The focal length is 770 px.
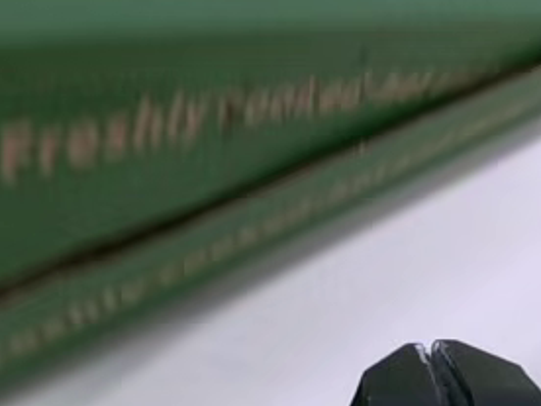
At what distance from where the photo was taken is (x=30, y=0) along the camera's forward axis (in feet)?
0.359

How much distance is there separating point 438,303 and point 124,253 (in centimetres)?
9.7

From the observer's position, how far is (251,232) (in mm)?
184

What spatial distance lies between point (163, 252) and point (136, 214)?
0.016 m

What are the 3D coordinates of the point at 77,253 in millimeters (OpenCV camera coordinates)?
(-35, 10, 148)

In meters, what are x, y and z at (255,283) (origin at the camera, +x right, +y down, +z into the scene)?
(-0.004, 0.022, 0.207)

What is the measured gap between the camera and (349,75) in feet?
0.519

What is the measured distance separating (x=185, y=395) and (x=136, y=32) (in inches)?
3.94

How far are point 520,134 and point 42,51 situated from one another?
184 millimetres

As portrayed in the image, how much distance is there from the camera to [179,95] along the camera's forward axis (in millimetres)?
130

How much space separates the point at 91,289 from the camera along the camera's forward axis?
158mm

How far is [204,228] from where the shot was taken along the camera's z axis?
0.545 feet

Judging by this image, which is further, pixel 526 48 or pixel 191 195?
pixel 526 48

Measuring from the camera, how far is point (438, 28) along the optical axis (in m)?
0.165

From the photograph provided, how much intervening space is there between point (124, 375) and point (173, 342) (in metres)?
0.014

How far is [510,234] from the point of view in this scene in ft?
0.760

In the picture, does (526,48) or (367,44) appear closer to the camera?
(367,44)

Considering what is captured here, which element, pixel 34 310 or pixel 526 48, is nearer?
pixel 34 310

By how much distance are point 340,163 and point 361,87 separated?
0.075ft

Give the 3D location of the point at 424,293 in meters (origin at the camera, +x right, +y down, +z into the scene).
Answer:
(0.044, 0.026, 0.214)

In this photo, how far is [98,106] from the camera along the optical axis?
0.399 ft
